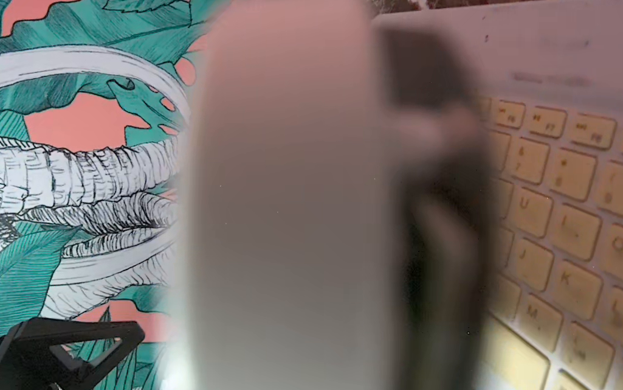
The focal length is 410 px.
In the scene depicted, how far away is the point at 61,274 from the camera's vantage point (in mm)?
714

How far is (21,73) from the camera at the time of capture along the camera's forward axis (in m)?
0.605

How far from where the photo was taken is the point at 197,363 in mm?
103

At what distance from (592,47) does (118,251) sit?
2.496 feet

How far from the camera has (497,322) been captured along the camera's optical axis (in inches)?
7.07

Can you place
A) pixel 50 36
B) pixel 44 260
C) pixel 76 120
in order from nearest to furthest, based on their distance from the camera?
1. pixel 50 36
2. pixel 76 120
3. pixel 44 260

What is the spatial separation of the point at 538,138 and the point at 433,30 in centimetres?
8.9

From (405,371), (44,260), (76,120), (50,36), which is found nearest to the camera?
(405,371)

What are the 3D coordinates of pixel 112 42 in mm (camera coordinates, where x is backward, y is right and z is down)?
(-642, -329, -234)

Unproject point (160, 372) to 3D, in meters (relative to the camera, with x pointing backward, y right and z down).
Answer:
(-0.841, -0.304, 0.324)

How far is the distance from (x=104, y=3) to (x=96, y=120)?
0.582ft

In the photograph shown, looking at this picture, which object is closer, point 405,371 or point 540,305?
point 405,371

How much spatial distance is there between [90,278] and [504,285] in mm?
742

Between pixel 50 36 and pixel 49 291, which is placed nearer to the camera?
pixel 50 36

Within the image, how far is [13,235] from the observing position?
0.665 metres

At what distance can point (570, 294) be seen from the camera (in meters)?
0.152

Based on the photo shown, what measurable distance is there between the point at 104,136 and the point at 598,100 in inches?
27.65

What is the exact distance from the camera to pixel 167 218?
759 mm

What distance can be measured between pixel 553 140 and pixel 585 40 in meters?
0.036

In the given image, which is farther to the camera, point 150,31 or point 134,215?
point 134,215

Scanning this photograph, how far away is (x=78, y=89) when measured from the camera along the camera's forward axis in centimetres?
64.1

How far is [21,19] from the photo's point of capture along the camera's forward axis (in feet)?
1.920

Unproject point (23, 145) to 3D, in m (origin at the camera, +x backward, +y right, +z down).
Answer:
(-0.634, -0.462, -0.074)
